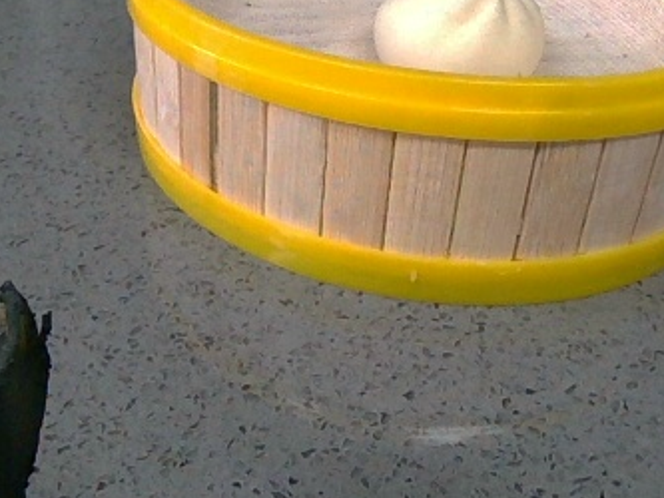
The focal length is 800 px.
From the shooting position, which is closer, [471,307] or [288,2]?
[471,307]

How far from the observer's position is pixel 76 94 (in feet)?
1.023

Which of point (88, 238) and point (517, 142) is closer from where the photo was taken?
point (517, 142)

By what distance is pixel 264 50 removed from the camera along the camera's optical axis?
198 mm

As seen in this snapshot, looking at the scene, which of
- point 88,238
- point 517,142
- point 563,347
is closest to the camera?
point 517,142

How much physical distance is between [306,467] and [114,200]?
0.119m

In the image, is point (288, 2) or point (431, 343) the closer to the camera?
point (431, 343)

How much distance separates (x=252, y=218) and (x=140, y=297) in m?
0.038

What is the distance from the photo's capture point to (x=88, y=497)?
167 mm

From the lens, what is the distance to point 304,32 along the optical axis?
303 mm

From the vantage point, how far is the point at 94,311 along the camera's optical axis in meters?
0.213

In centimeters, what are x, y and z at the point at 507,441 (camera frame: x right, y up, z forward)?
(4.0, -4.3, 18.6)

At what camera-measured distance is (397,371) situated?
0.203m

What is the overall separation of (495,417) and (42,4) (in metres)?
0.313

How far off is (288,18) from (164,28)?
106 mm

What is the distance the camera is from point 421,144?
195mm

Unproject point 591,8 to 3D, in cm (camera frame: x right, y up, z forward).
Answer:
(11.1, 10.3, 33.6)

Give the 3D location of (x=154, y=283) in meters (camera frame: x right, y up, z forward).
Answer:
(-0.050, -0.010, 0.224)

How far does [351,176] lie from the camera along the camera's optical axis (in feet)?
0.674

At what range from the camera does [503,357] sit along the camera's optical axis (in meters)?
0.209

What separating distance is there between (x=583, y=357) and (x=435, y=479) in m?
0.059

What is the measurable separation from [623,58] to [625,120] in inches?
4.73

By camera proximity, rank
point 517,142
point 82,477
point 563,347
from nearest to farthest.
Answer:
1. point 82,477
2. point 517,142
3. point 563,347
